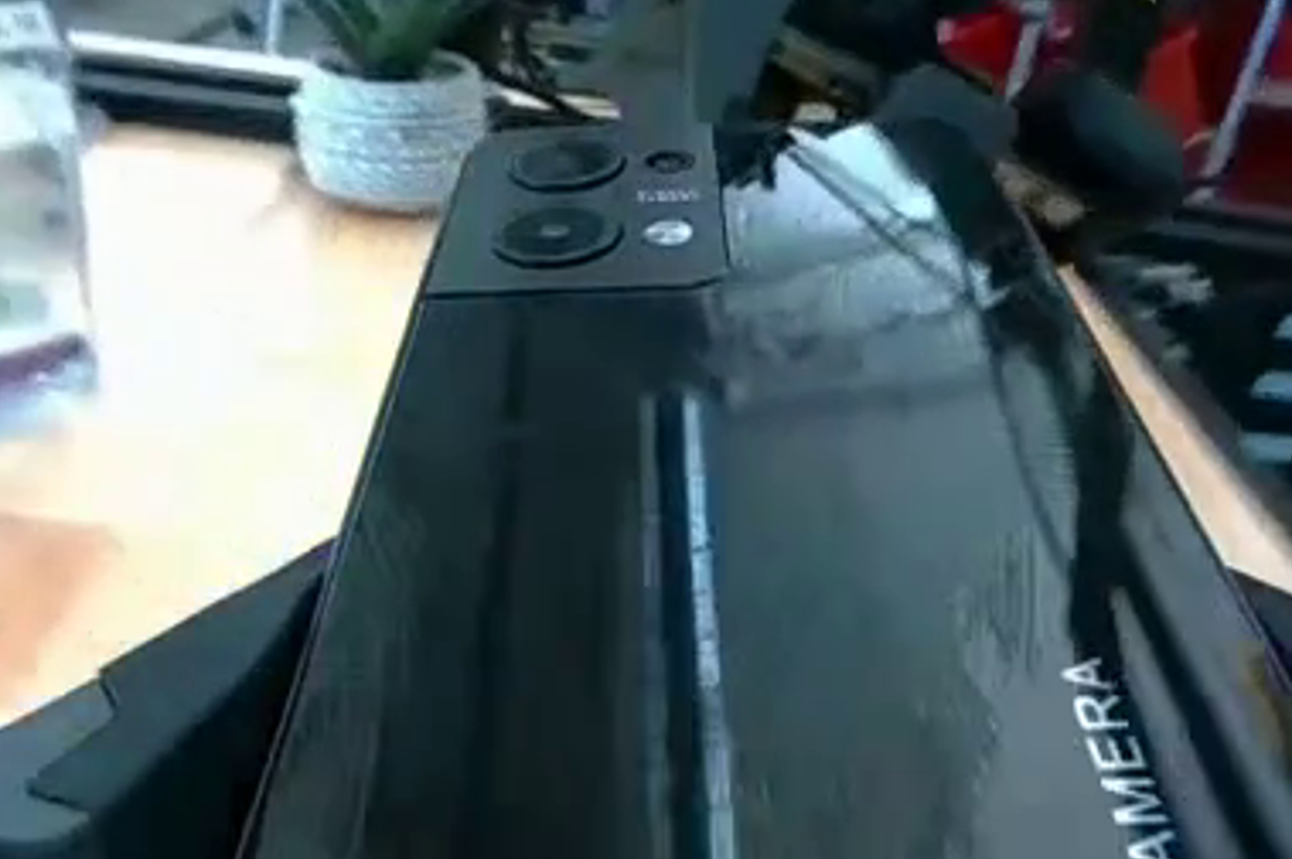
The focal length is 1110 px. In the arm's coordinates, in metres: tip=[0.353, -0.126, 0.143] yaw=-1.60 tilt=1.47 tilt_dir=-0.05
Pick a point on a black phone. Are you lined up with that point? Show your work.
Black phone: pixel (738, 588)
Spot straight below the gripper: (749, 586)
Offset right in the picture: about -0.004 m
Offset up in the picture: about -0.011 m
Picture right, in the arm's axes = (cos(yaw), sin(yaw)) = (cos(-1.60), sin(-1.60)) = (-0.029, -1.000)
Picture up, in the arm's axes = (-sin(yaw), cos(yaw)) = (1.000, -0.029)
Move = offset right * picture right + offset up * picture up = -0.004 * (-0.029, -1.000) + (-0.011) * (1.000, -0.029) = (-0.011, 0.004) m
Goal = tip + move = (0.353, -0.126) + (-0.011, 0.004) = (0.342, -0.122) m
Distance to move = sqrt((-0.011)^2 + 0.004^2) = 0.012 m
Lined up (within 0.02 m)? 0.012 < 0.02, so yes
